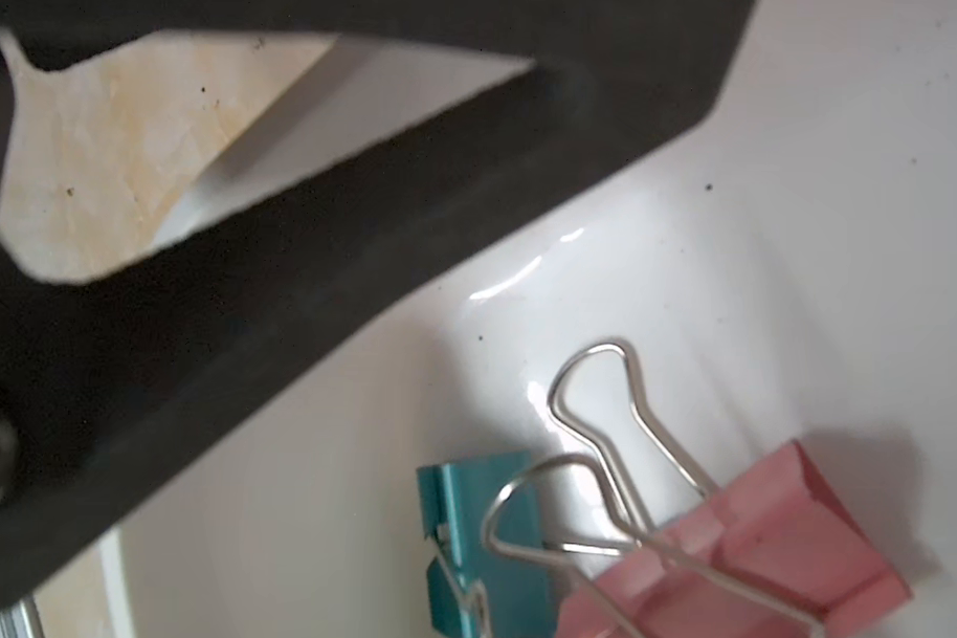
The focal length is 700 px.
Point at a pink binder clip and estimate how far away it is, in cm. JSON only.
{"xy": [761, 569], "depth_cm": 11.2}
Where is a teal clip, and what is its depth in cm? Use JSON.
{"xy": [461, 486], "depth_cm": 13.9}
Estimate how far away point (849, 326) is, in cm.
11.3
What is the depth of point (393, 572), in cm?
14.1
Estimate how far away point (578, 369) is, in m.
0.139
